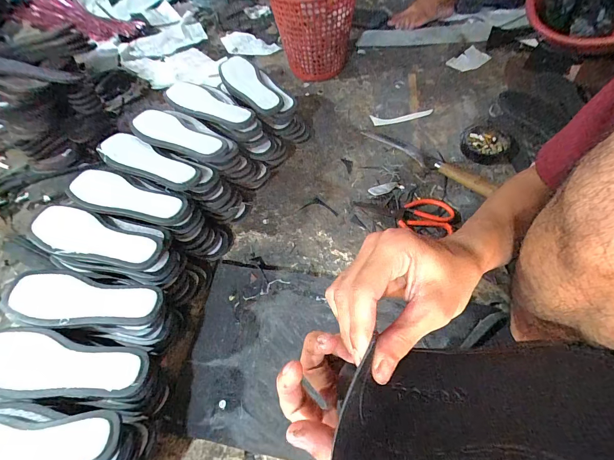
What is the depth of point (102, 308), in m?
0.476
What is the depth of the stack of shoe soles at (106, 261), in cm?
55.4
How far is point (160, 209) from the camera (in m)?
0.561
